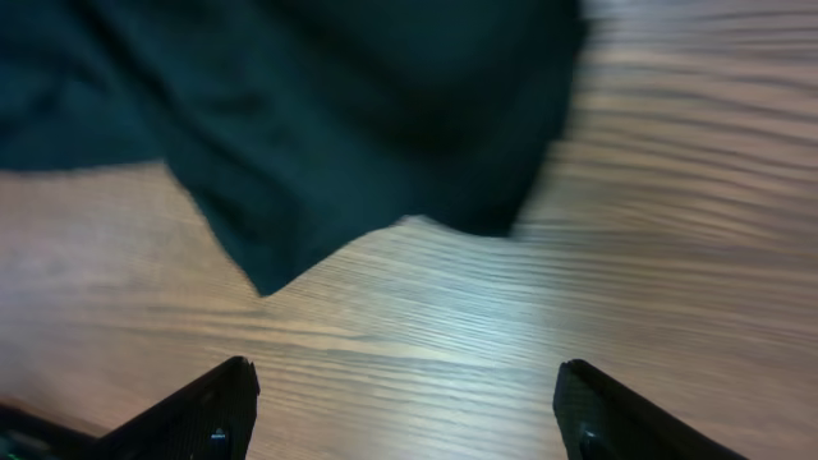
Input: Is the black garment at pixel (x=336, y=115) less than 10 inches from the gripper's fingertips? True or false?
Output: True.
